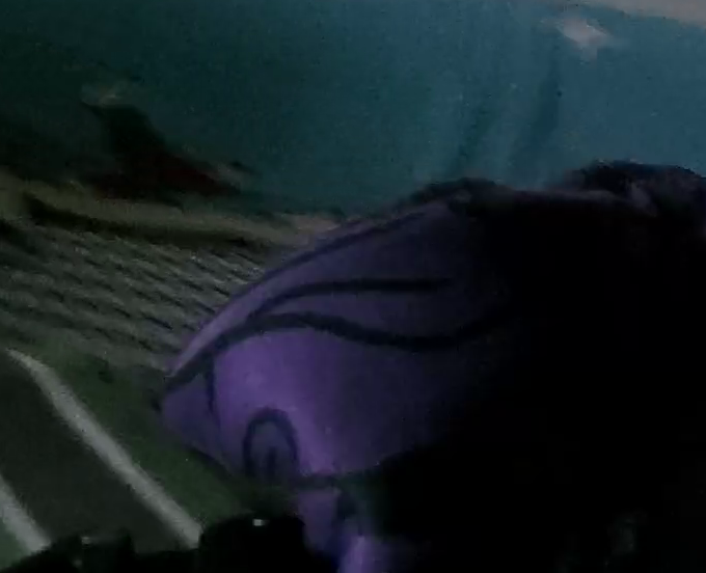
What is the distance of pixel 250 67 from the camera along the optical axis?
0.524 m

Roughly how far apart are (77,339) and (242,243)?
0.139m

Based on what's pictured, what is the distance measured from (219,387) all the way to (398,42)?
1.374ft

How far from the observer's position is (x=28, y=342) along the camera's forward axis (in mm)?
409

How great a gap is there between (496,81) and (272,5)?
167mm

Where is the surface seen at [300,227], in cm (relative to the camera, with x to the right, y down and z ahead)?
(-3.5, -3.9, 50.9)

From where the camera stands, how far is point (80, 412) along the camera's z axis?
0.306 meters

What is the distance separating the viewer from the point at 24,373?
31.9cm

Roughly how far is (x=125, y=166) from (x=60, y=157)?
59mm

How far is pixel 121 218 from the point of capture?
52.7cm

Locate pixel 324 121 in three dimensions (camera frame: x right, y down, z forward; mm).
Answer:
(-21, -113, 520)

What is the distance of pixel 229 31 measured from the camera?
0.522 metres

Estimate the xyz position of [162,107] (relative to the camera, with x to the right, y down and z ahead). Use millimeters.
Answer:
(-142, -130, 543)

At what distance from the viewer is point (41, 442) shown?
291mm

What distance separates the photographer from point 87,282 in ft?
1.530

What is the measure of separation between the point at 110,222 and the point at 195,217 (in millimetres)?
63

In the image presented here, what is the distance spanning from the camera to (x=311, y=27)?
20.05 inches

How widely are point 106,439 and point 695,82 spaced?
411mm
